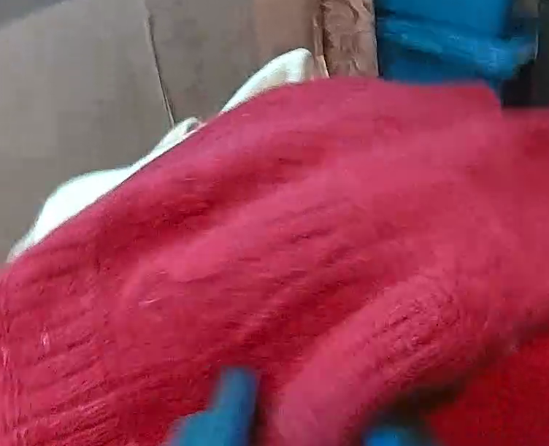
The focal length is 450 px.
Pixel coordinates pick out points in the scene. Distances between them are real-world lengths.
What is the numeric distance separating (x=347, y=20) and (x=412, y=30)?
0.411ft

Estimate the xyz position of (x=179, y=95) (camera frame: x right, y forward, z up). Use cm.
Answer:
(-15.3, 69.3, 20.4)

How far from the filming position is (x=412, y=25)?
0.625m

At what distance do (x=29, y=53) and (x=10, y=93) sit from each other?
0.185ft

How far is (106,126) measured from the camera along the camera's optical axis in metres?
0.623

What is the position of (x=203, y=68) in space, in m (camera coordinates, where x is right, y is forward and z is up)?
(-0.119, 0.706, 0.254)

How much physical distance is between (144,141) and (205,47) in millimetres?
182

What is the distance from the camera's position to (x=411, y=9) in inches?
24.29

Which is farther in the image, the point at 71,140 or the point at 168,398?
the point at 71,140

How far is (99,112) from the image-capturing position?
0.608 meters

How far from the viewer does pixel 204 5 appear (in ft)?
2.156

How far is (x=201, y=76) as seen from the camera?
2.334 feet

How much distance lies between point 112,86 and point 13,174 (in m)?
0.187

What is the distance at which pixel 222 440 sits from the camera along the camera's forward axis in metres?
0.084

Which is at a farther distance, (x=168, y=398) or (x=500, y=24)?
(x=500, y=24)

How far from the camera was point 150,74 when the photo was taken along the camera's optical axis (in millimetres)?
642

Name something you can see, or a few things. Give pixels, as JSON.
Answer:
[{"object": "red sweater", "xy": [315, 246]}]
